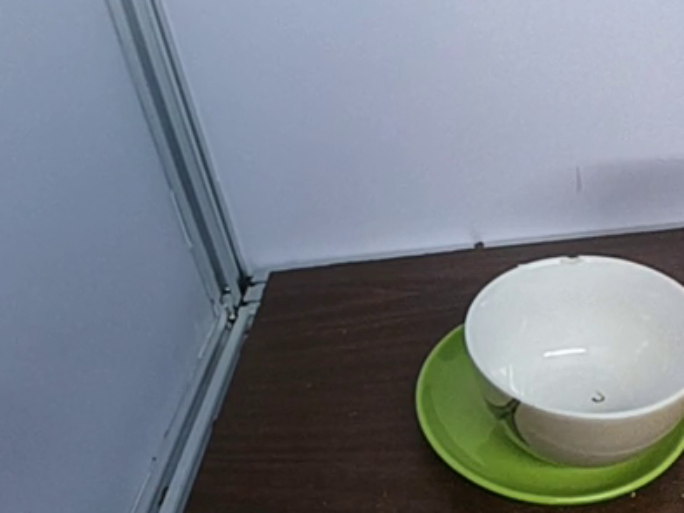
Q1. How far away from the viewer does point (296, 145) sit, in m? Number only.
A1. 0.471

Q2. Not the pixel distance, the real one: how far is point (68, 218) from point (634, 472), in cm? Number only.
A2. 32.7

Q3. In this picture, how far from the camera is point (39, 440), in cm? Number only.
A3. 25.5

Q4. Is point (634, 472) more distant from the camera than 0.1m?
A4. Yep

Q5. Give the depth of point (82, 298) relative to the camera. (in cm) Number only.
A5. 31.8

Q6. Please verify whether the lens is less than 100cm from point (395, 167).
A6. Yep

